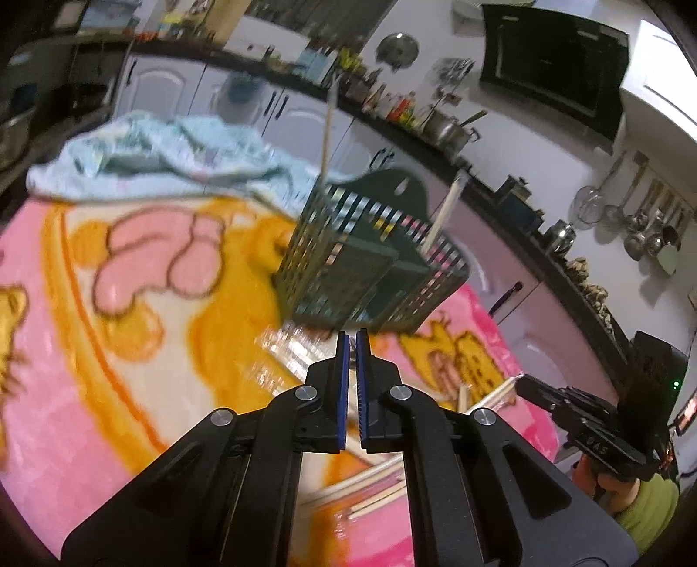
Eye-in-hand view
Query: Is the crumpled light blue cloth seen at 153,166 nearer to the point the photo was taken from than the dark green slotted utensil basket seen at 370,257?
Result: No
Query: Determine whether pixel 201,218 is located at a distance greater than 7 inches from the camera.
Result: Yes
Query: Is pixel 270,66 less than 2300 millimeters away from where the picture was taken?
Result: Yes
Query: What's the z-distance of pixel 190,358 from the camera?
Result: 17.0 centimeters or so.
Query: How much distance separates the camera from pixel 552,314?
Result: Looks like 46.3 centimeters.
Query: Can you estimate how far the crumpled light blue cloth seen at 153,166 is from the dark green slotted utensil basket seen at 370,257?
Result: It's about 33.2 centimeters.
